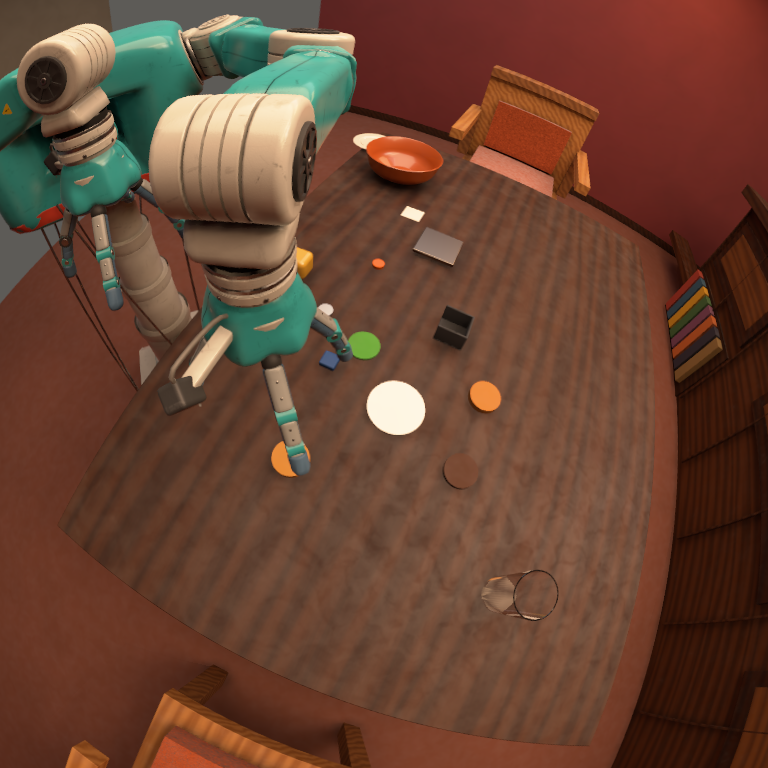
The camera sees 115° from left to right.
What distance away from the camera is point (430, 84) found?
240.2 centimetres

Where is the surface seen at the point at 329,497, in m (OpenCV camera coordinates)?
(-0.083, 0.173, 0.562)

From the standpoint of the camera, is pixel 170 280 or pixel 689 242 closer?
pixel 170 280

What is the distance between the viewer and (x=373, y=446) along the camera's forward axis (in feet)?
2.010

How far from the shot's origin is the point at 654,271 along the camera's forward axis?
7.952 ft

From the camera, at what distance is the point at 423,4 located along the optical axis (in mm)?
1825

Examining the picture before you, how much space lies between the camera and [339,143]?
8.211 ft

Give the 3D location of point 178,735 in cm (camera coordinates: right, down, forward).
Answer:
(-45.4, 77.7, 50.1)

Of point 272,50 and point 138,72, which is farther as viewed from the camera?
point 138,72

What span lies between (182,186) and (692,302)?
2682 millimetres

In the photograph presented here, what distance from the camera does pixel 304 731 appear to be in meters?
0.890

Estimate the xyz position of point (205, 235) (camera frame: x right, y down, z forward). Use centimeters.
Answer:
(-9.3, -7.8, 17.5)

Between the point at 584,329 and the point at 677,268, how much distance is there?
9.379ft

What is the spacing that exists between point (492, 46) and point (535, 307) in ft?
8.530

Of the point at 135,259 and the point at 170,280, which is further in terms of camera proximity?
the point at 170,280

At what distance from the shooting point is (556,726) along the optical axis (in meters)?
0.410

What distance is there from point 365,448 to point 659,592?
5.559 ft

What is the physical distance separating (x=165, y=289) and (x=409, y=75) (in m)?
2.825

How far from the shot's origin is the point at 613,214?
2.668 m

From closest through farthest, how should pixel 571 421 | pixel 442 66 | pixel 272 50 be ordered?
pixel 272 50
pixel 571 421
pixel 442 66

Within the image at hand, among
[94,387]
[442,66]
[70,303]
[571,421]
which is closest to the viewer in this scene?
[571,421]

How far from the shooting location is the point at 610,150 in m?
2.241

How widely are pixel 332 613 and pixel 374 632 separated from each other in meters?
0.067
